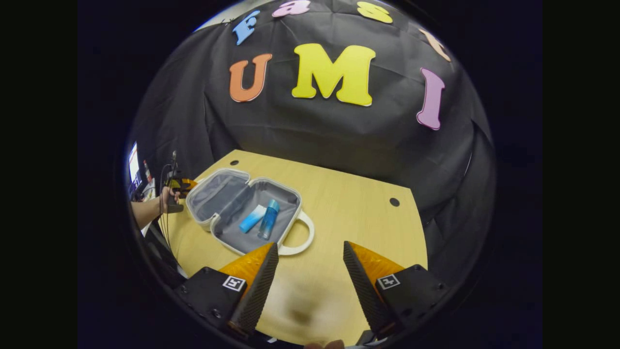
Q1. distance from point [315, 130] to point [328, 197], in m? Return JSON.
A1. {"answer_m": 0.361}

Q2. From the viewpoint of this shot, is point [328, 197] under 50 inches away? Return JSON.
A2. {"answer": true}

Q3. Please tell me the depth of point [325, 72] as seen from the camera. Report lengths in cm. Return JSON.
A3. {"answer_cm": 50.3}

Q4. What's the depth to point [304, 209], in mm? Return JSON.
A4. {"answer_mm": 565}

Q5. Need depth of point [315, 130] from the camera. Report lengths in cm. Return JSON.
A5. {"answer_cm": 70.5}

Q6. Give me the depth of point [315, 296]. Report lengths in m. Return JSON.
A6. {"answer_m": 0.311}

